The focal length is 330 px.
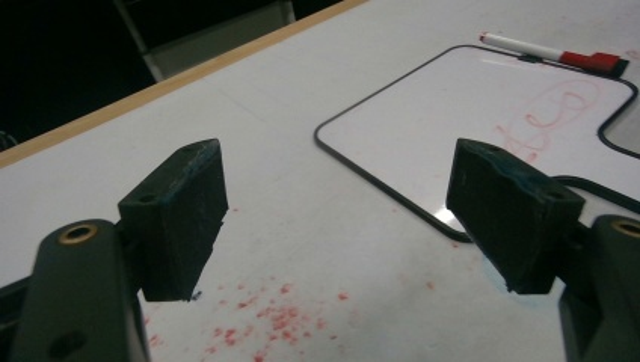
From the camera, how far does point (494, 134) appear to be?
0.349 m

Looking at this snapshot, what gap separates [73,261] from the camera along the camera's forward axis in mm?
61

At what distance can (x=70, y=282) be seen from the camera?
0.056 metres

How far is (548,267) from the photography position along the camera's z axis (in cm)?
8.0
